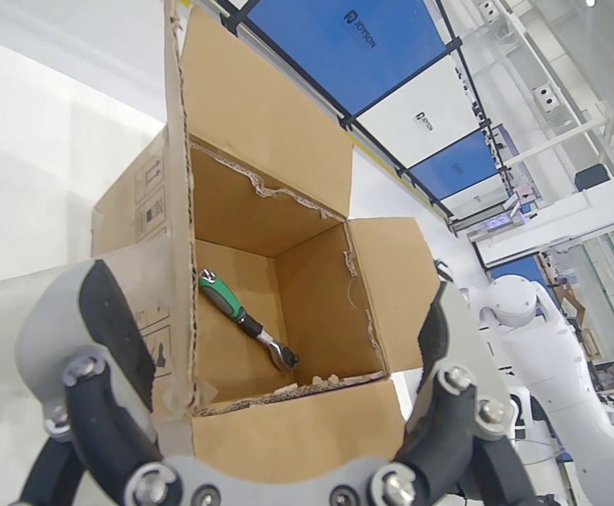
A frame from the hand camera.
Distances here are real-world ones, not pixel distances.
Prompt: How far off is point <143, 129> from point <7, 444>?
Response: 410 mm.

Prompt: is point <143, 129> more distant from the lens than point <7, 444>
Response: Yes.

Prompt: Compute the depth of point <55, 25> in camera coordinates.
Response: 1147 mm.

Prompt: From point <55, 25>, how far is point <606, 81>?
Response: 8550 mm.

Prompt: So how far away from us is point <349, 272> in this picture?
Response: 492 mm.

